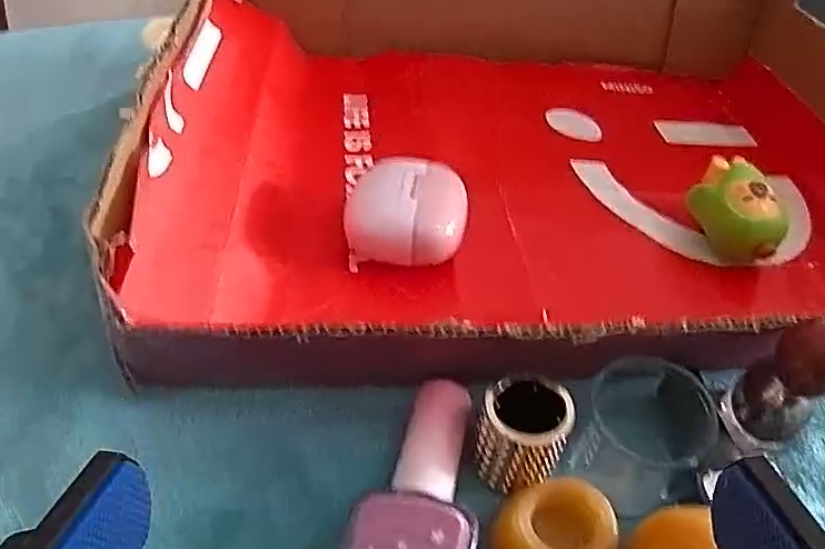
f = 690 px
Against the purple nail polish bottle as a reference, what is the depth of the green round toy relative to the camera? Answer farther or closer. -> farther
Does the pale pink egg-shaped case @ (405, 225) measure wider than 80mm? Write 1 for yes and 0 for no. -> 0
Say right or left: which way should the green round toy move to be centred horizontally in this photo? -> left
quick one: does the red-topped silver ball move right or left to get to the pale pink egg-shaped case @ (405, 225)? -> left
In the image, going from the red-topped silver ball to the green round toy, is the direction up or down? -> up
